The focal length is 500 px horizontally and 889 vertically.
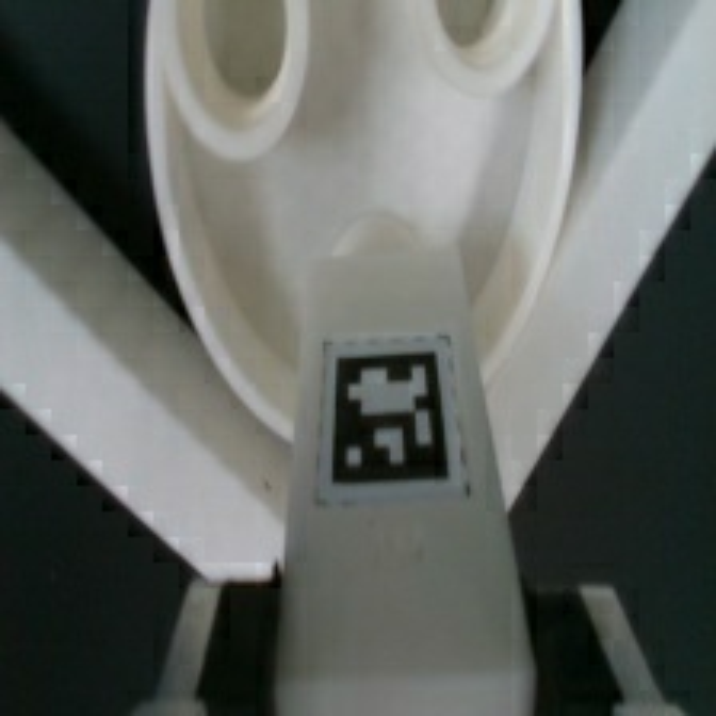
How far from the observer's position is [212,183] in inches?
5.57

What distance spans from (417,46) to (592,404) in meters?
0.094

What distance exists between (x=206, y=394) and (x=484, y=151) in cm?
8.8

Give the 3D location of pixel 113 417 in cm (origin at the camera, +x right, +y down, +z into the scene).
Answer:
(-6.4, 0.9, 13.1)

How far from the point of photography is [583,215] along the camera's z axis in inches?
5.16

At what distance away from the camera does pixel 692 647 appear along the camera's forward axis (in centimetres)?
20.7

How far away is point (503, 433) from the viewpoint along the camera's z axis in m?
0.142

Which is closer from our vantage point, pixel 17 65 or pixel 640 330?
pixel 17 65

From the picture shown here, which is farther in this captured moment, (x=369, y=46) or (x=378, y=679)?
(x=369, y=46)

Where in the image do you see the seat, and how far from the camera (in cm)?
(353, 199), 14.9 cm

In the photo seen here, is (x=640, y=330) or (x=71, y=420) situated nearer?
(x=71, y=420)

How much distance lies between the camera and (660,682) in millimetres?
210

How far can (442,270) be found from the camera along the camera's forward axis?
0.103 metres

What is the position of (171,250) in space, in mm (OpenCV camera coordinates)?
(-51, -15, 133)

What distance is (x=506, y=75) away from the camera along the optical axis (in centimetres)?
12.5

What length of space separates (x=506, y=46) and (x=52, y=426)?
127 mm

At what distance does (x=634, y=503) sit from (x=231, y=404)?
0.480ft

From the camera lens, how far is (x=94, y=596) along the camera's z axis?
17.7cm
